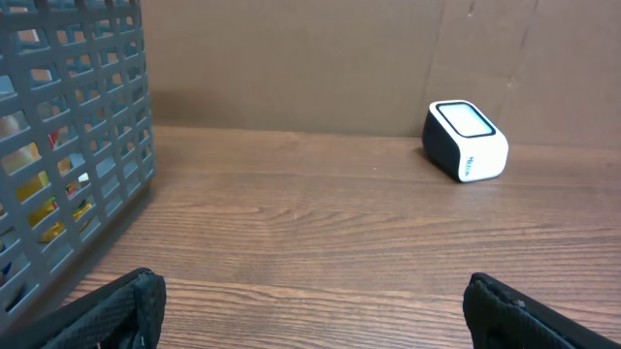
### Tell me the distance from the camera to pixel (76, 334).
Roughly 6.3 cm

### Say the depth of pixel (315, 281).
Roughly 30.7 cm

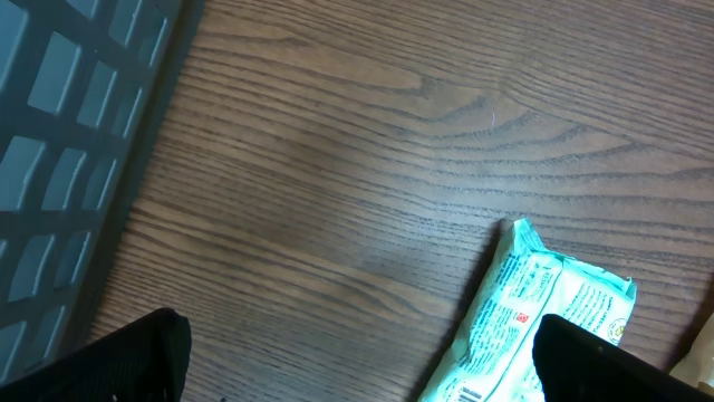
### Tell me the distance from the camera to pixel (441, 185).
Roughly 21.5 cm

### Say the depth of pixel (444, 281).
Roughly 21.1 cm

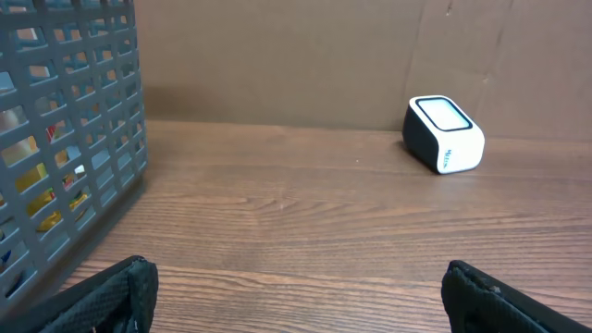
### Tell me the distance from the camera to pixel (162, 159).
Roughly 49.4 cm

### Say the depth of pixel (554, 199).
Roughly 42.2 cm

